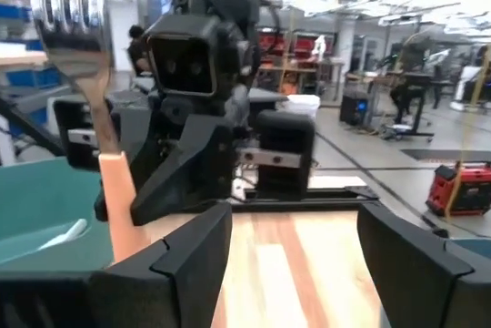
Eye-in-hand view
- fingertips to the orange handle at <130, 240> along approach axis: 1.1 inches
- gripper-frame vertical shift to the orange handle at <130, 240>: 1.2 inches down
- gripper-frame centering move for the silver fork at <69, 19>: 3.2 inches to the left, 2.7 inches up
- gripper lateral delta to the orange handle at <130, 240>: 3.2 inches to the left
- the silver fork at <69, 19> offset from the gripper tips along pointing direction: 0.7 inches
